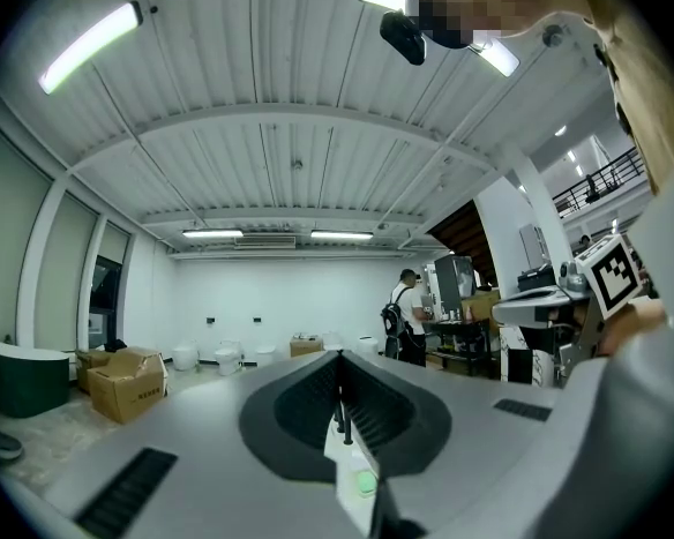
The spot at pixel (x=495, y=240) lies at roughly 202.5 cm from the camera.
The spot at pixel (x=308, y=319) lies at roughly 385.0 cm from the camera.
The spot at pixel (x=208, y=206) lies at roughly 235.4 cm from the camera.
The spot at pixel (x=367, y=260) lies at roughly 450.4 cm from the camera.
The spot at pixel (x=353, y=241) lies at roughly 425.3 cm from the camera.
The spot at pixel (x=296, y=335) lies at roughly 359.2 cm from the camera.
